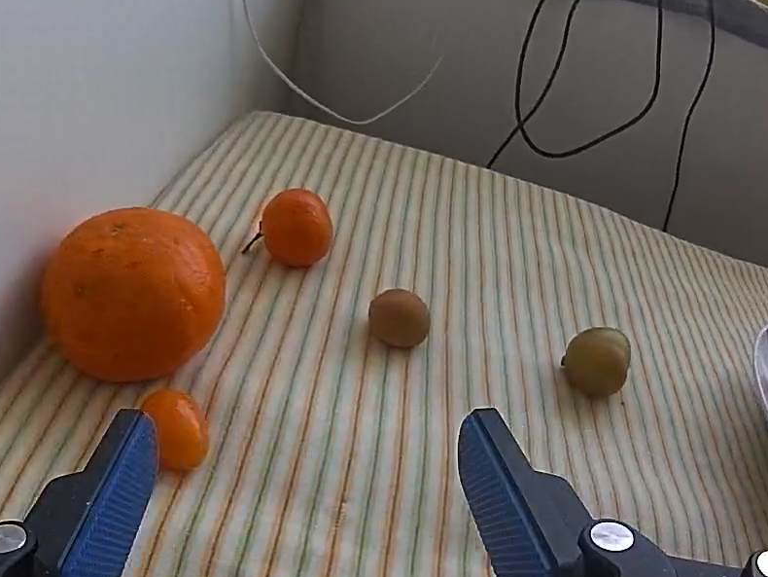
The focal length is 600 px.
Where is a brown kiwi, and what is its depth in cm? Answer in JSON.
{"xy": [399, 316], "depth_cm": 25.5}
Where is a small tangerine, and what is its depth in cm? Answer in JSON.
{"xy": [178, 428], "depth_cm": 18.9}
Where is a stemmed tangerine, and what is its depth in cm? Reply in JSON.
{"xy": [296, 227], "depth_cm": 27.9}
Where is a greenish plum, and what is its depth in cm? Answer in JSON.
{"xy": [598, 360], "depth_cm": 24.6}
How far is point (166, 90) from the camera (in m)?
0.294
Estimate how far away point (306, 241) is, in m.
0.282
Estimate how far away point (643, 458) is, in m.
0.226
